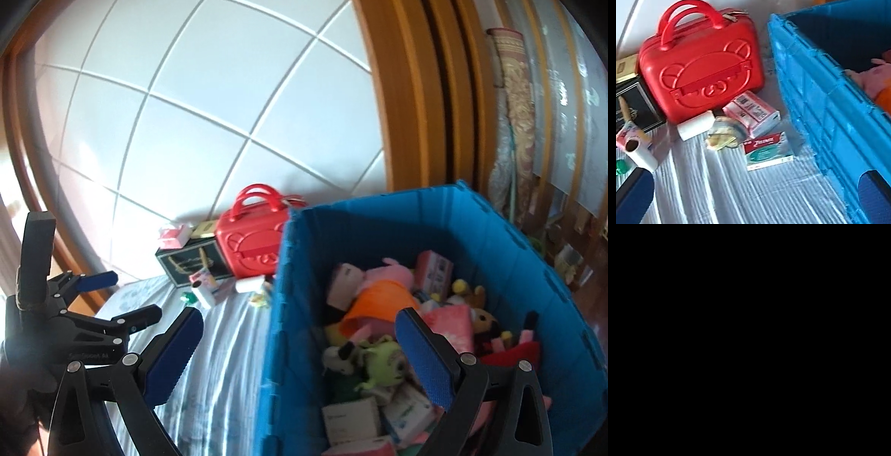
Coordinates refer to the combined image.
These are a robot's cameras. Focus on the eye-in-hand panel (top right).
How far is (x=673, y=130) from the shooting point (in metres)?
0.677

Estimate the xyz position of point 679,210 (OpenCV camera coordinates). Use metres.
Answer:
(-0.169, 0.226, 0.519)

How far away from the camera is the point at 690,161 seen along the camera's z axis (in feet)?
1.977

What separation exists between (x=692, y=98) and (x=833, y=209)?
423mm

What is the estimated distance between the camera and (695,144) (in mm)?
636

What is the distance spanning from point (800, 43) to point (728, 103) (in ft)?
1.097

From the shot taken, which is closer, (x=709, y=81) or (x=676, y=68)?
(x=676, y=68)

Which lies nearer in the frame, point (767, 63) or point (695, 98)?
point (695, 98)

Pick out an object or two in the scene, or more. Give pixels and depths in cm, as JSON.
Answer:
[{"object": "blue crate", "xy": [818, 92], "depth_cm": 32.0}, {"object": "red carry case", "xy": [702, 69], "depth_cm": 57.2}, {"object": "snack bag", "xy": [723, 135], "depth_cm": 60.2}]

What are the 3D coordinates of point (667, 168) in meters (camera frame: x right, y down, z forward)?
(-0.221, 0.145, 0.598)

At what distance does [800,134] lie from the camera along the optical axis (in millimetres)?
607

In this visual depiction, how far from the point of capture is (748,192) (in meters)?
0.529

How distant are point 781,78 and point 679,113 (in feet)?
0.983

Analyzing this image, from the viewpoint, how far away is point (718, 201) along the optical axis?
1.720 feet

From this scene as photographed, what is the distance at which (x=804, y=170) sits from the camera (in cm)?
54.3

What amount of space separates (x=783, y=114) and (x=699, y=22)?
0.320 m

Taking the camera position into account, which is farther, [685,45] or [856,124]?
[685,45]

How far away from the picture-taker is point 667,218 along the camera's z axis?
507 millimetres
